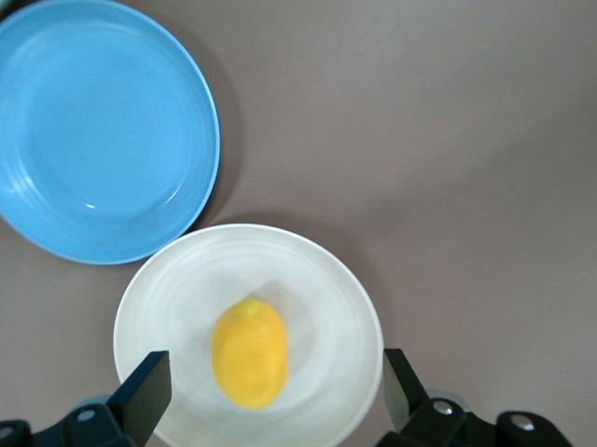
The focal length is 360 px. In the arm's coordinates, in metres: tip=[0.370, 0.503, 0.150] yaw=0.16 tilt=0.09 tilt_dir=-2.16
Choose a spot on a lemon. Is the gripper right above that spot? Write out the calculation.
Lemon: pixel (248, 352)
Spot straight below the gripper: (295, 270)
Offset right in the image ~ -0.032 m
Offset up in the image ~ -0.048 m
Image right, in the arm's axes = (cos(yaw), sin(yaw)) = (cos(0.16), sin(0.16)) = (0.987, 0.159)
Image up, in the arm's axes = (-sin(yaw), cos(yaw)) = (-0.159, 0.987)
Move = offset right * image right + offset up * image up = -0.032 * (0.987, 0.159) + (-0.048) * (-0.159, 0.987) = (-0.024, -0.052) m
Target = tip + move = (0.370, 0.503) + (-0.024, -0.052) = (0.346, 0.451) m
Length of the move = sqrt((-0.024)**2 + (-0.052)**2) = 0.057 m
Lined up (within 0.02 m)? 0.057 >= 0.02, so no
